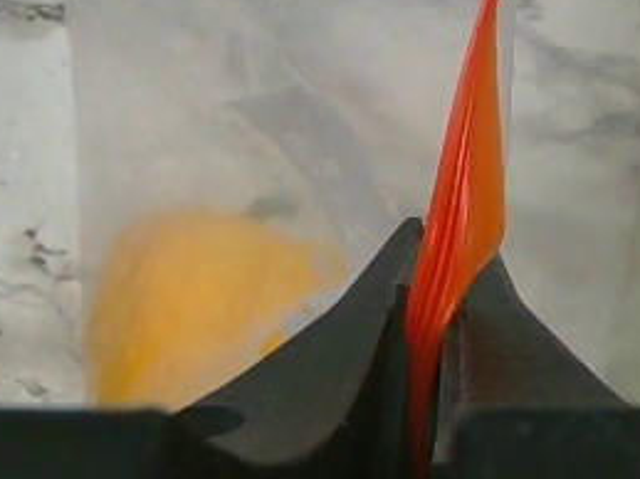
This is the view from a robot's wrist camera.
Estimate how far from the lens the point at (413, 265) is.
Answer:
Approximately 12.0 centimeters.
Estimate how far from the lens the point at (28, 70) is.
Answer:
Approximately 36.6 centimeters.
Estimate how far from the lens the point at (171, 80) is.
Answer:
Approximately 37.5 centimeters.
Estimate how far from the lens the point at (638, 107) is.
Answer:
Approximately 40.9 centimeters.
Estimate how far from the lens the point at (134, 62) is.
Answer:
Approximately 37.4 centimeters.
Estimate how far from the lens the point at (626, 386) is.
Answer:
Approximately 38.0 centimeters.
